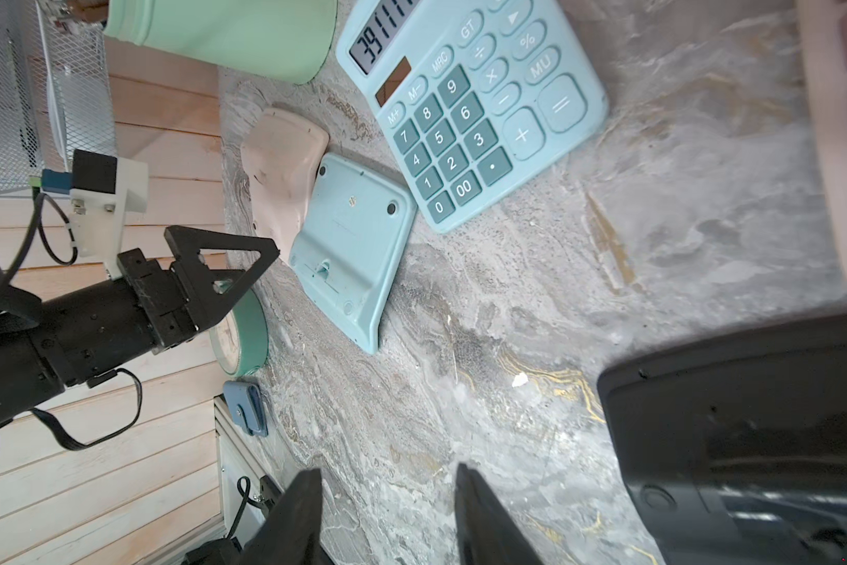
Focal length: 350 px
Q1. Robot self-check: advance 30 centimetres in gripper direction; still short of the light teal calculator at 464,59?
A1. no

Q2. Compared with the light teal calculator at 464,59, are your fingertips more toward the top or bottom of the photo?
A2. bottom

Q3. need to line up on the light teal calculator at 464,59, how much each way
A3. right: 4.0 centimetres, up: 10.9 centimetres

